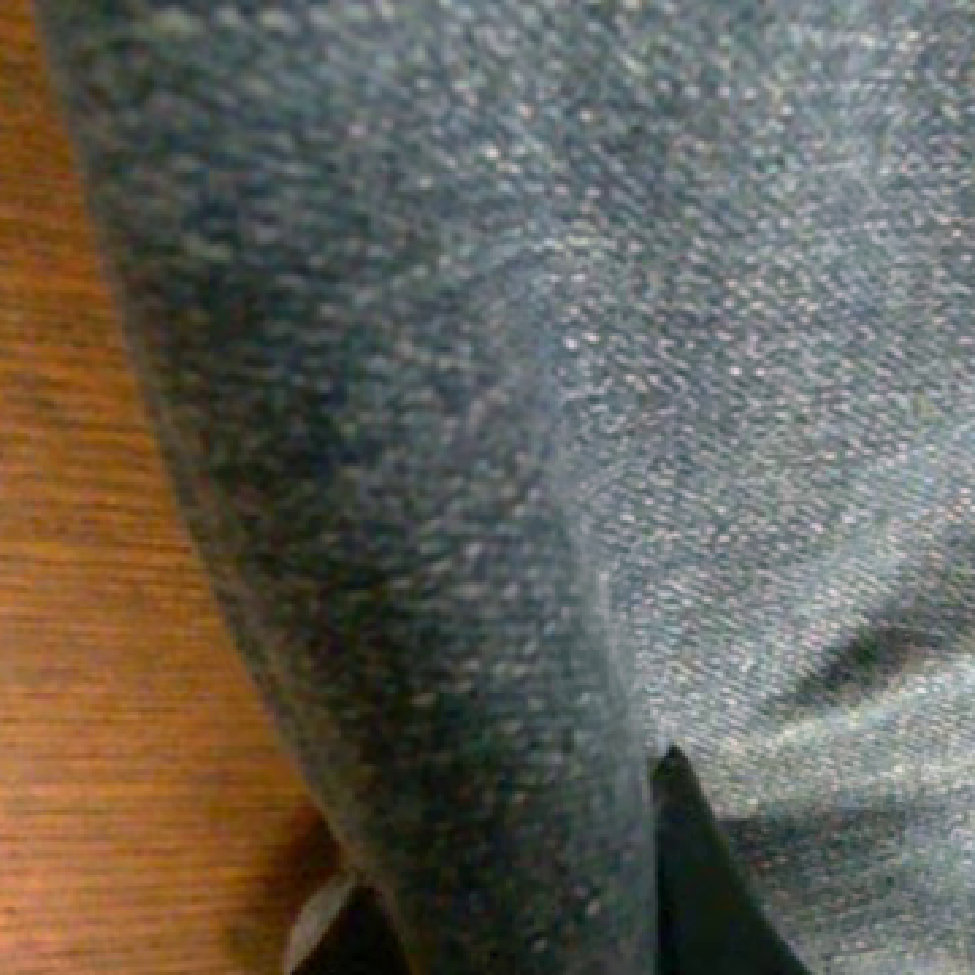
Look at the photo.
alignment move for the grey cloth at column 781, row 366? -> 0.027 metres right; 0.040 metres up.
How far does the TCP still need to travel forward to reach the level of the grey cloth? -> 0.028 metres.
